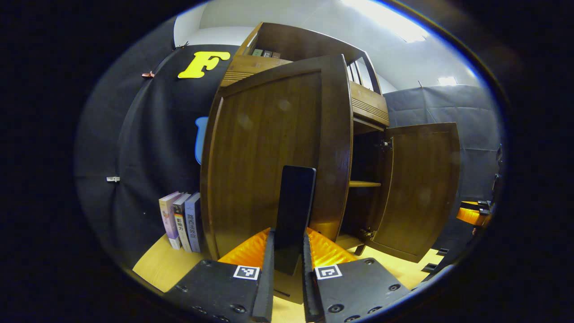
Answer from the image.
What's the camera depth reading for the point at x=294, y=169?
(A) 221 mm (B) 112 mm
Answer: (B)
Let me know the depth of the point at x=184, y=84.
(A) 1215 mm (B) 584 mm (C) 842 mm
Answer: (B)
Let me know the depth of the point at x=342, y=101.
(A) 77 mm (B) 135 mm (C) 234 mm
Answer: (B)
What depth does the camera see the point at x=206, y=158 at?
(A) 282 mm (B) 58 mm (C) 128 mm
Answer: (A)
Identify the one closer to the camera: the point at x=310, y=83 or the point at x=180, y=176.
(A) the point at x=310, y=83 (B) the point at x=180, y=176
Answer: (A)
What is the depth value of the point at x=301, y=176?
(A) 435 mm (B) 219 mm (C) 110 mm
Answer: (C)
